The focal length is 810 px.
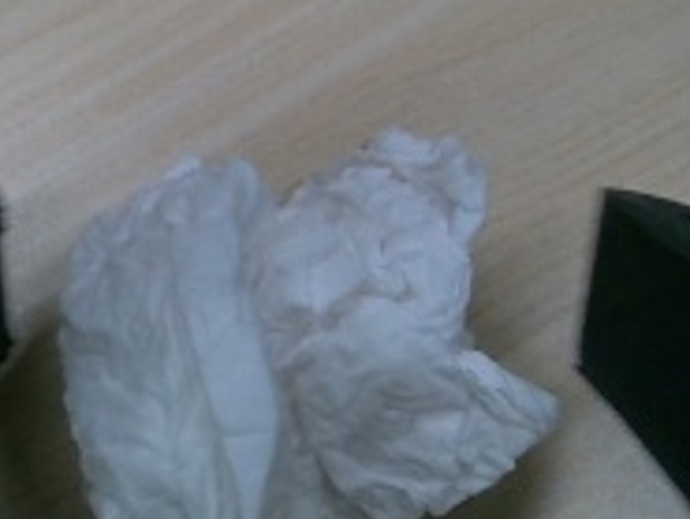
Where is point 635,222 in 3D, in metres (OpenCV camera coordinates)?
(0.029, -0.004, 0.089)

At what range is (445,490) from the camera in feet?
0.306

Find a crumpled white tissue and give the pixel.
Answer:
[292, 367]

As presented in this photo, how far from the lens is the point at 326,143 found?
0.123m

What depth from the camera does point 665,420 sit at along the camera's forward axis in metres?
0.086

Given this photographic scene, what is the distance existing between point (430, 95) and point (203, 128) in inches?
1.42

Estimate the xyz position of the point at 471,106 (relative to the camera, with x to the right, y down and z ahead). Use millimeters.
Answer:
(19, -24, 129)

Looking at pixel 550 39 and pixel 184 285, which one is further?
pixel 550 39

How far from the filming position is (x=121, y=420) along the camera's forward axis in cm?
6.9

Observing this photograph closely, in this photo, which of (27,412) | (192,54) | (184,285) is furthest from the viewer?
(192,54)

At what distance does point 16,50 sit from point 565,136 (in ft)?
0.283

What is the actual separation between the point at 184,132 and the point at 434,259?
47mm

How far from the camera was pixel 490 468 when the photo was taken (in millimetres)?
93

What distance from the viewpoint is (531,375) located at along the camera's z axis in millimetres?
115

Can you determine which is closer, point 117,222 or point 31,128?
point 117,222

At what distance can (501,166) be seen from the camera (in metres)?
0.126

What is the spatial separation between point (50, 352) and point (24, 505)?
0.019 meters

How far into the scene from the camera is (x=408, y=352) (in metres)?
0.088
